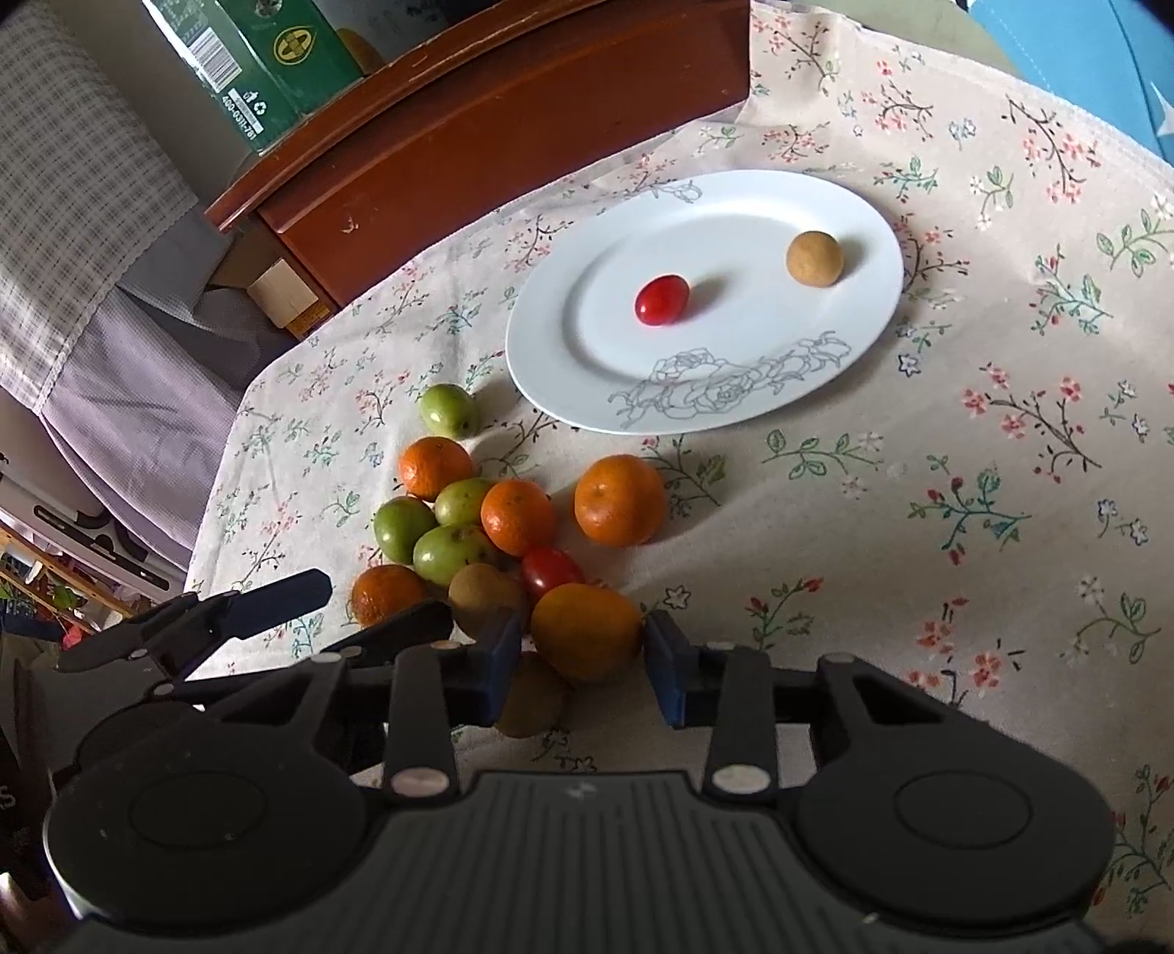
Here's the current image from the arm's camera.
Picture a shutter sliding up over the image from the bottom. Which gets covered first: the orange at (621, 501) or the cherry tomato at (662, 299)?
the orange
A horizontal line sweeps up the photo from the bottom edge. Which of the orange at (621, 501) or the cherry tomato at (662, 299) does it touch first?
the orange
